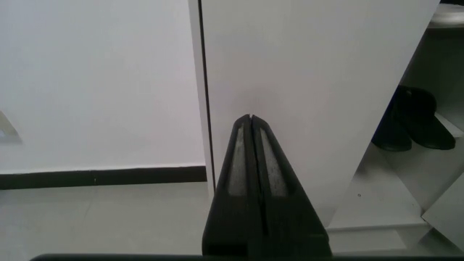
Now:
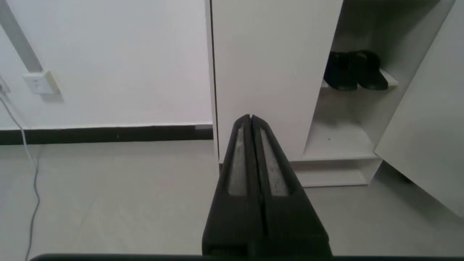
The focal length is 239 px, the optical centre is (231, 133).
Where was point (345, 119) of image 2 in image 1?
[377, 164]
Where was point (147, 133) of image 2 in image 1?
[129, 177]
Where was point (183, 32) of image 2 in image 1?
[168, 61]
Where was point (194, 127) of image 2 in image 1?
[186, 168]
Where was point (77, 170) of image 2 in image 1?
[41, 226]
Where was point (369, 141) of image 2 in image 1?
[412, 198]
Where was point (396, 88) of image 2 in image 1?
[459, 140]
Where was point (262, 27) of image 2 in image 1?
[283, 80]
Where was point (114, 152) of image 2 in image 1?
[89, 201]
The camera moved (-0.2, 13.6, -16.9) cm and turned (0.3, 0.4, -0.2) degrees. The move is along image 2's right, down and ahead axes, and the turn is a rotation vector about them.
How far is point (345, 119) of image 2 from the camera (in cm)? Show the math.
Same point in image 1: (377, 164)
Lens distortion: small
With the camera's turn undone = (377, 164) rotated by (-0.3, -0.4, 0.2) degrees = (375, 166)
Disparity in y = 166 - 119 = 47 px
Pixels from centre = 166 - 133 = 33 px
Depth = (focal length * move down - pixels from centre * move ahead) / disparity = (239 * 13.6 - 33 * (-16.9)) / 47 = (3250.4 - (-557.7)) / 47 = 3808.1 / 47 = 81.0 cm
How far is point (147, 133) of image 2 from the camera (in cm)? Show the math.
Same point in image 1: (129, 177)
Lens distortion: small
With the camera's turn undone = (129, 177) rotated by (-0.3, -0.4, 0.2) degrees = (127, 178)
Disparity in y = 178 - 133 = 45 px
Pixels from centre = 178 - 133 = 45 px
Depth = (focal length * move down - pixels from centre * move ahead) / disparity = (239 * 13.6 - 45 * (-16.9)) / 45 = (3250.4 - (-760.5)) / 45 = 4010.9 / 45 = 89.1 cm
